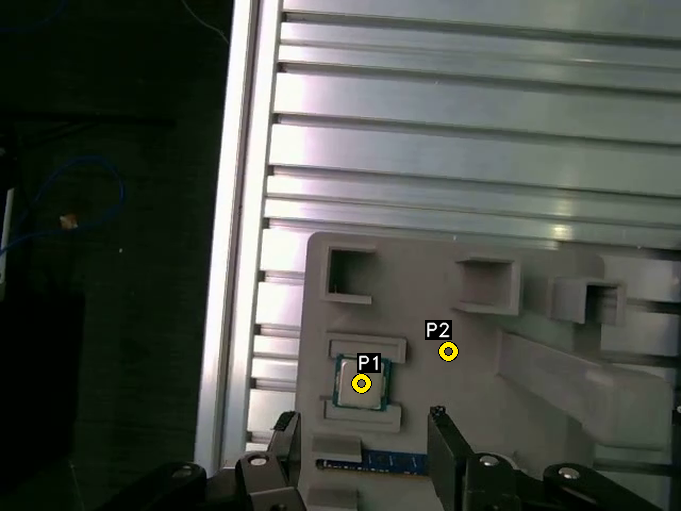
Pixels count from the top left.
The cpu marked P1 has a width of 1.5 inches.
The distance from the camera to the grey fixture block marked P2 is 12.0 inches.
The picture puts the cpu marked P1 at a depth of 11.4 inches.
